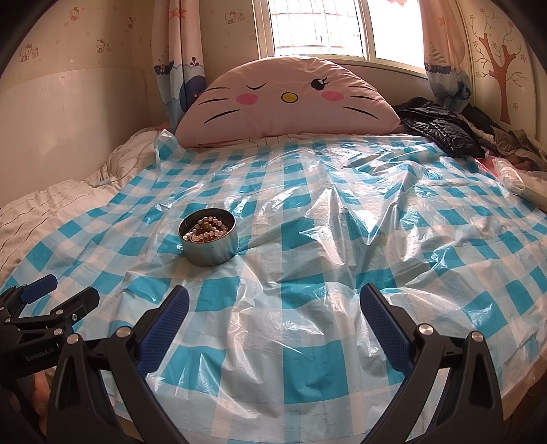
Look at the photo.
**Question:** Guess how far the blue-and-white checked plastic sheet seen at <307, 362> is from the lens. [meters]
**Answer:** ~0.159 meters

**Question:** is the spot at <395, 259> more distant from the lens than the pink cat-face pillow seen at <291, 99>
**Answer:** nope

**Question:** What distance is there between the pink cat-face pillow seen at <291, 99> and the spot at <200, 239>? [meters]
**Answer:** ~0.795 meters

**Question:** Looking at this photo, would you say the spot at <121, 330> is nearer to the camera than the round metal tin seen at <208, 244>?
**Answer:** yep

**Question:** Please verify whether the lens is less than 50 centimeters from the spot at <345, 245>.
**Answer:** yep

